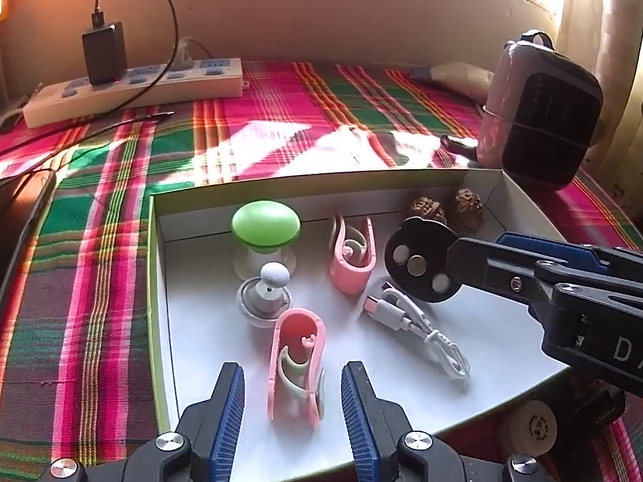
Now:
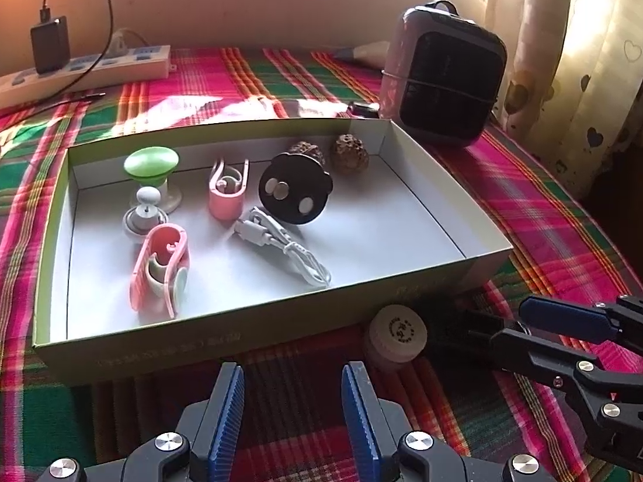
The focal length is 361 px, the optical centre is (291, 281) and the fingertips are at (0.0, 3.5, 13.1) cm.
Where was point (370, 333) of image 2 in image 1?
[511, 431]
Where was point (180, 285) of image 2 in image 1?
[322, 388]
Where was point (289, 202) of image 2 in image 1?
[424, 278]
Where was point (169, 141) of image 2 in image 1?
[278, 192]
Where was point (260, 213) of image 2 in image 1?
[396, 292]
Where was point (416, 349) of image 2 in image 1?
[548, 446]
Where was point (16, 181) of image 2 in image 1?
[79, 221]
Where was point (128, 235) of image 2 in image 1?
[243, 315]
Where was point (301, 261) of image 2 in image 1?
[443, 351]
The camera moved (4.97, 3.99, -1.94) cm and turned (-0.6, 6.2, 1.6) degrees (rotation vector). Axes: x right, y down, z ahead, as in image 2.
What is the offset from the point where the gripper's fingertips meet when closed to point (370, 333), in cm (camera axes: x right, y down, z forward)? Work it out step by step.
Match in image 1: (511, 431)
Lens distortion: too large to triangulate
Depth ≈ 15.8 cm
Right of the camera = (x - centre x) * depth / focal length = (370 - 291) * 15.8 / 361 = 3.5 cm
Down from the camera = (y - centre y) * depth / focal length = (333 - 281) * 15.8 / 361 = 2.3 cm
From the fingertips = (right, down, depth) - fingertips = (3.5, 2.3, 15.8) - (0.0, 3.5, 13.1) = (3.5, -1.2, 2.7) cm
Between the fingers? no
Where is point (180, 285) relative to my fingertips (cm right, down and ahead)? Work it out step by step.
Match in image 1: (322, 388)
Lens distortion: small
Without the rotation = (322, 388) rotated by (0.6, -6.2, -1.6) degrees = (286, 383)
Disparity in x = 286 - 180 = 106 px
Pixels from centre = 286 - 291 = -5 px
Depth = (focal length * move right - pixels from centre * move ahead) / disparity = (361 * 4.97 - (-5) * (-1.94)) / 106 = (1794.17 - 9.7) / 106 = 1784.47 / 106 = 16.8 cm
Right of the camera ≈ -5.4 cm
Down from the camera ≈ 0.2 cm
From the fingertips = (right, down, depth) - fingertips = (-5.4, 0.2, 16.8) - (0.0, 3.5, 13.1) = (-5.4, -3.3, 3.7) cm
Between the fingers? no
